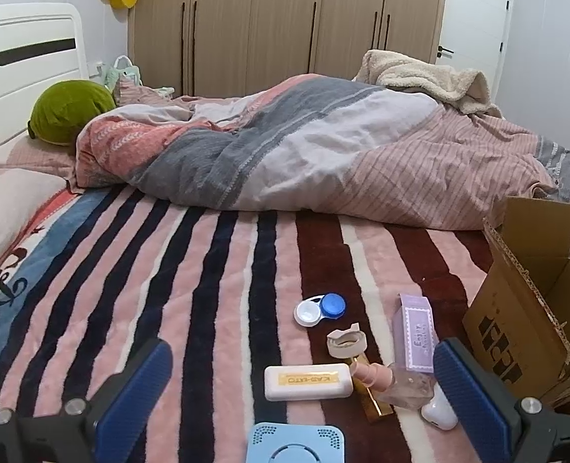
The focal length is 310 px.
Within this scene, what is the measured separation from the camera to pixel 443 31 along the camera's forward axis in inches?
80.42

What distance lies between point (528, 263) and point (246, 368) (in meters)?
0.340

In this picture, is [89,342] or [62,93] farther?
[62,93]

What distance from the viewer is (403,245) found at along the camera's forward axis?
461 millimetres

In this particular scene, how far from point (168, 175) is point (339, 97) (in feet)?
1.317

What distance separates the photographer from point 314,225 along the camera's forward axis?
50.8cm

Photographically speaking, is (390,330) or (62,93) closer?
(390,330)

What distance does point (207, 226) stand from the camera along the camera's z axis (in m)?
0.499

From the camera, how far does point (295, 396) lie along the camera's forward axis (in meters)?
0.259

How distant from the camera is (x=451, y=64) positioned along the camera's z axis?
2222 mm

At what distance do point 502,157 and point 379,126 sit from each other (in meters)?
0.264

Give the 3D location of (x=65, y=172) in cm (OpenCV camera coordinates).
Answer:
(-50.4, -14.2, 56.9)

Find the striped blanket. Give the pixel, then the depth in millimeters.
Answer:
[103, 312], 334 millimeters

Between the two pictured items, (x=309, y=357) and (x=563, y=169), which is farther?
(x=563, y=169)

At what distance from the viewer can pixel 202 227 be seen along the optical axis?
1.633 feet

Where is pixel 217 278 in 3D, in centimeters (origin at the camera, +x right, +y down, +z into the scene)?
(-8.9, 6.1, 39.5)

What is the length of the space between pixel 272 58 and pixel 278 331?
6.395ft

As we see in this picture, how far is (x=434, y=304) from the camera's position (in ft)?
1.166
